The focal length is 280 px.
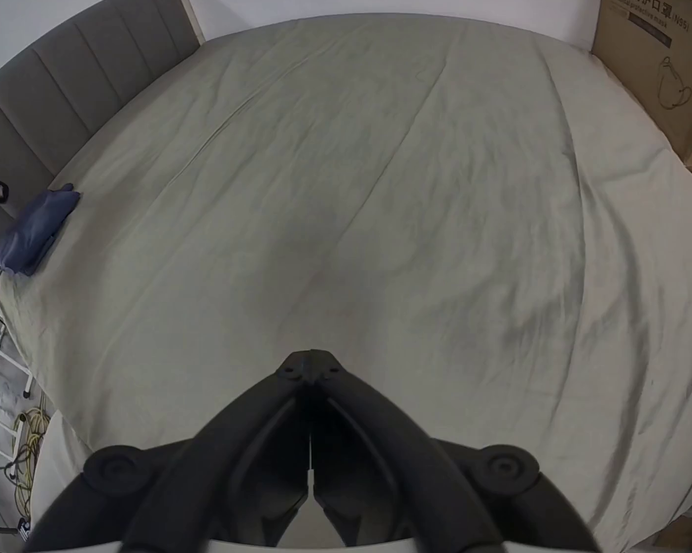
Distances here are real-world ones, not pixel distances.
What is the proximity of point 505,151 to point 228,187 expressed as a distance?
0.335 meters

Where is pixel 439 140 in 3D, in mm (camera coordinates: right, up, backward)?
(116, 158, -297)

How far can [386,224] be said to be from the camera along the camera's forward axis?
251 millimetres

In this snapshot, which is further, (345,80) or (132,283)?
(345,80)

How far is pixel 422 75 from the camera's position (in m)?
0.375

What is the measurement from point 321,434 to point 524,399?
0.169 meters

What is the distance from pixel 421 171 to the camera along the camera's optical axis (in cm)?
27.7

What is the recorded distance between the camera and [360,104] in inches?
13.59

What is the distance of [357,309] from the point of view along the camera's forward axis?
218mm

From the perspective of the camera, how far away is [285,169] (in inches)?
11.69

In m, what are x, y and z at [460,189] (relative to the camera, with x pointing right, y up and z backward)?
(0.118, 0.084, -0.261)

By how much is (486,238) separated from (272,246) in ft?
0.646

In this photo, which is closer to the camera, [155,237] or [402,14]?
[155,237]

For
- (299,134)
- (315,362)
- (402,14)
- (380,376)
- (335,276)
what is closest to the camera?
(315,362)

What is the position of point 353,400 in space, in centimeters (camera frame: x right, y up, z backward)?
(0.3, -3.7, -7.9)

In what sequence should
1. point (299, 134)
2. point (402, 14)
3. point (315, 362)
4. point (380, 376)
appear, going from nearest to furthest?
point (315, 362)
point (380, 376)
point (299, 134)
point (402, 14)

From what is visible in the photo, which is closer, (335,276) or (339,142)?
(335,276)

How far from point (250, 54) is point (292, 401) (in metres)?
0.771

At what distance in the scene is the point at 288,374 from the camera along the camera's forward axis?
9.1 centimetres

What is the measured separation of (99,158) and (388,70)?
0.617 m

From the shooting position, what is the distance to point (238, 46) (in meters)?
0.588

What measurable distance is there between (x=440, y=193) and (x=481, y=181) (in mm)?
52

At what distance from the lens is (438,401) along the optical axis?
0.182 meters
